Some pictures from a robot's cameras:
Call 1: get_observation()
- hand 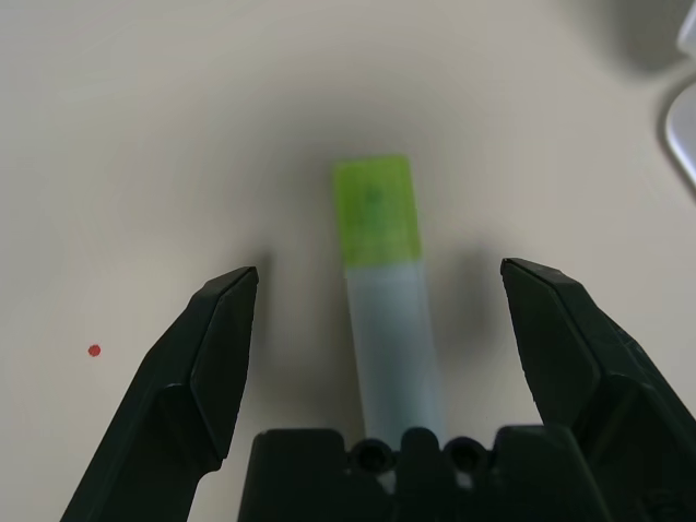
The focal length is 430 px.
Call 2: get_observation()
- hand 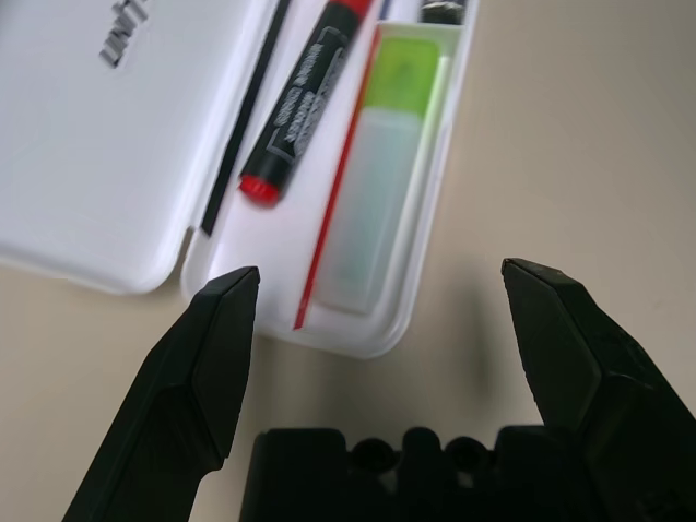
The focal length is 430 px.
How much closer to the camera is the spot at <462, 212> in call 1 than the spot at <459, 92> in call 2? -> 1.2 inches
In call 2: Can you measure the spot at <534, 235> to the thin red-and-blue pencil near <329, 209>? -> 3.1 inches
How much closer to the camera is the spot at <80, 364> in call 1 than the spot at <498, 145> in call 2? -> 0.9 inches
